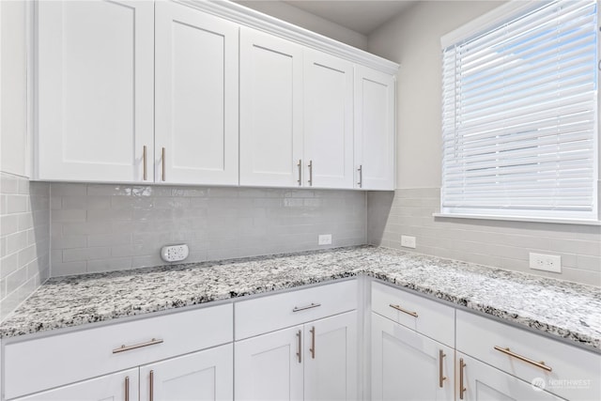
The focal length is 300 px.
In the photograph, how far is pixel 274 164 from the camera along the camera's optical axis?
1754mm

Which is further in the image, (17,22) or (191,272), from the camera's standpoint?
(191,272)

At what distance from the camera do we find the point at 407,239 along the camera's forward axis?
2240 mm

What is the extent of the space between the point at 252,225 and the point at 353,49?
1.38 meters

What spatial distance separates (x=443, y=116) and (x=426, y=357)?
1.47m

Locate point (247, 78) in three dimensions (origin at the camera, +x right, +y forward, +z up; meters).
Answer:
(-0.29, 1.65, 0.67)

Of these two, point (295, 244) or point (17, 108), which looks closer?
point (17, 108)

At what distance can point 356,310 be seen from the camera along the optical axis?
1.66 metres

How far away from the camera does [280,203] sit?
216 cm

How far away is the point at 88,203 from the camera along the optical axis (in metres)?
1.54

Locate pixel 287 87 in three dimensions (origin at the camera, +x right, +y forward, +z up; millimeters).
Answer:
(-76, 1800, 676)

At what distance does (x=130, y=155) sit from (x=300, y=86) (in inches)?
40.7

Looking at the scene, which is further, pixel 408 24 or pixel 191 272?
pixel 408 24

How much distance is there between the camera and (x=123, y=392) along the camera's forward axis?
1054 millimetres

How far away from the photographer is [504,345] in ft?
3.58

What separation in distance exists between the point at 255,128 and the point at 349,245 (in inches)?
51.4

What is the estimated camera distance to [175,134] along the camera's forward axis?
1460 millimetres

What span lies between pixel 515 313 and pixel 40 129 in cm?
192

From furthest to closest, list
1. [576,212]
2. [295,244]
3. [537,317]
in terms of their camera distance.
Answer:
1. [295,244]
2. [576,212]
3. [537,317]

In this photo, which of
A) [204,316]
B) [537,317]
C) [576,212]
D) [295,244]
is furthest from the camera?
[295,244]

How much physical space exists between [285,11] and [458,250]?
2.04 meters

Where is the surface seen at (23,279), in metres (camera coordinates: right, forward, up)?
(-1.04, 1.13, -0.30)

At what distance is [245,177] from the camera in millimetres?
1654
